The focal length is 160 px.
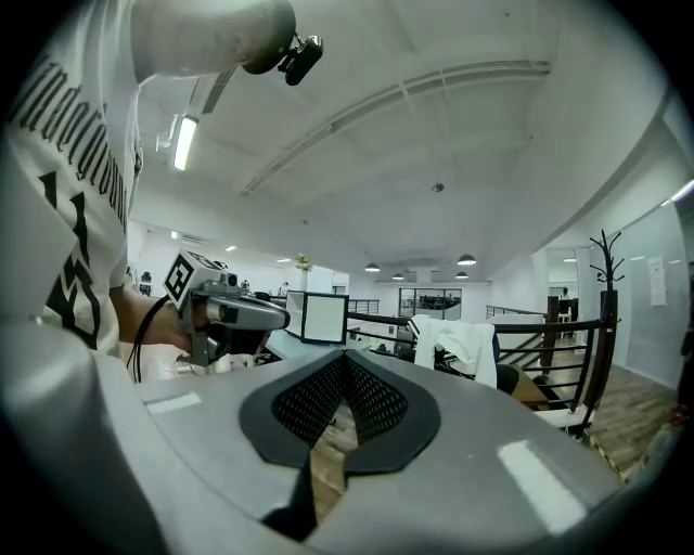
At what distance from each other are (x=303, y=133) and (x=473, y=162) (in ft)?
10.098

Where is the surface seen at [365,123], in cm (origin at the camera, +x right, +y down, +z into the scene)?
(28.6, -229.7, 197.2)

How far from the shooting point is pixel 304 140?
6.856 ft

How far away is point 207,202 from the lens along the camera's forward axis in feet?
10.830

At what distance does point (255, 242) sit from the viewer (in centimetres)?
474.1

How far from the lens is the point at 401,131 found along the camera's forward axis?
2.047 meters

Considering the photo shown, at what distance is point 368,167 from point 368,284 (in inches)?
200.95

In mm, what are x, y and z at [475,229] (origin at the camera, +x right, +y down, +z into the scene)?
(4215, -1448, 4485)

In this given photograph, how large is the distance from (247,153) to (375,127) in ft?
7.530

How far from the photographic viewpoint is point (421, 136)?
205.7 centimetres

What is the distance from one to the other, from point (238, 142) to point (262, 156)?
20.61 inches

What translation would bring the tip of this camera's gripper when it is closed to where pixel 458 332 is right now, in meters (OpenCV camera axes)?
(0.385, 0.149, 0.373)

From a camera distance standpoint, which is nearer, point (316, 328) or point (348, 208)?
point (316, 328)

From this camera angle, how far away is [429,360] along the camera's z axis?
0.545 m

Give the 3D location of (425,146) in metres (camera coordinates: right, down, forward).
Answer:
(1.358, -2.193, 2.261)

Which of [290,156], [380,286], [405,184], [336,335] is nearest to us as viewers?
[336,335]

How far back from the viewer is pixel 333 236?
19.804 feet

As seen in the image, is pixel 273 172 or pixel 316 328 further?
pixel 273 172

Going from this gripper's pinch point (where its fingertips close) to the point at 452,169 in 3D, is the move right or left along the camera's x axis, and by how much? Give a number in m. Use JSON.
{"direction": "right", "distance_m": 2.117}

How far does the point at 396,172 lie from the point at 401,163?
0.291 meters

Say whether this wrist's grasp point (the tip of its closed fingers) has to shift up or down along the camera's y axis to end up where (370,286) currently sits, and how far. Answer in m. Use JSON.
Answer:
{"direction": "down", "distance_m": 0.552}

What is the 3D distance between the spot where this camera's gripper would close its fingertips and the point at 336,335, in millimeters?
1509

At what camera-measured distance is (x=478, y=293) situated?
21.192ft

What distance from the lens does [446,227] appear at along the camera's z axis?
4.707 meters

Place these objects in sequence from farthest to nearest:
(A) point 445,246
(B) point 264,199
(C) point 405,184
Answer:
(A) point 445,246, (B) point 264,199, (C) point 405,184

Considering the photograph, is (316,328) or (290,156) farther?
(290,156)

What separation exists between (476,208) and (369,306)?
5463mm
